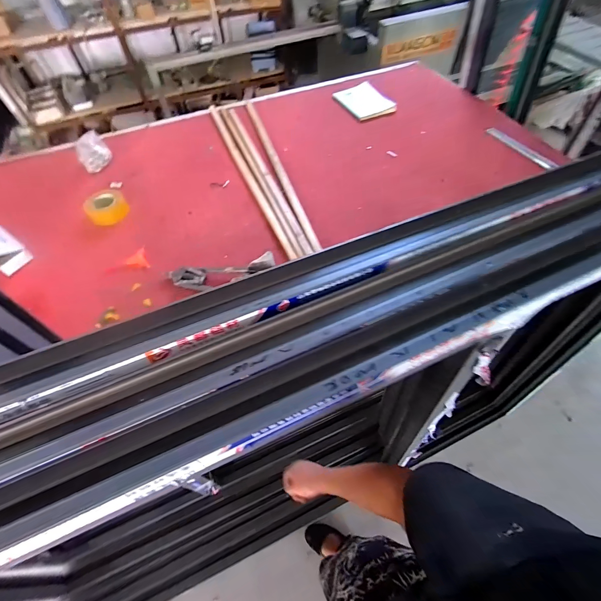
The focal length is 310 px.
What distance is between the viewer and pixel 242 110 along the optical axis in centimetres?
149.7

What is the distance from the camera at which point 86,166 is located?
4.171 ft

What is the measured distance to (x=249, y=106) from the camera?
1.498 meters

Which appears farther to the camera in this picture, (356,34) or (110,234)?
(356,34)

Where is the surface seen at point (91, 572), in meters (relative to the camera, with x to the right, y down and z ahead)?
(-0.773, 1.005, 1.161)

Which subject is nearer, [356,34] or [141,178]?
[141,178]

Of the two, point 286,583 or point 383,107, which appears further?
point 383,107

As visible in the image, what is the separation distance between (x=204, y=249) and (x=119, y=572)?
127.3 cm

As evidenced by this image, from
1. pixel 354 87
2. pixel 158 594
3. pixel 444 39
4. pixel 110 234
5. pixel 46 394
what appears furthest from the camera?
pixel 444 39

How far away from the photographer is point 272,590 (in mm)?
1257

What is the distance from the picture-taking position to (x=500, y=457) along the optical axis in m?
1.246

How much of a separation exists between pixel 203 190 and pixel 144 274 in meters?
0.418

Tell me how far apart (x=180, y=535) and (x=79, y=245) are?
1.206 metres

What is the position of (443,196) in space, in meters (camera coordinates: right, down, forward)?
(0.435, -0.315, 0.956)

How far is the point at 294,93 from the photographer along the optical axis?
1.601 m

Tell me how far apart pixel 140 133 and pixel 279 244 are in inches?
35.66

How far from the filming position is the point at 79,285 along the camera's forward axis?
37.95 inches

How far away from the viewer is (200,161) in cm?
129.7

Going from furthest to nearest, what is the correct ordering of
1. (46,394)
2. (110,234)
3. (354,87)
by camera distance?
(354,87), (110,234), (46,394)

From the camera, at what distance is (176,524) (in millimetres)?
1308

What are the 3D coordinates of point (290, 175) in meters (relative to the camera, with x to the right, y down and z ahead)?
(-0.044, -0.525, 1.323)

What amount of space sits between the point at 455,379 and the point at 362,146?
1.112 meters

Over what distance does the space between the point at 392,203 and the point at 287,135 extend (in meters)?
0.603
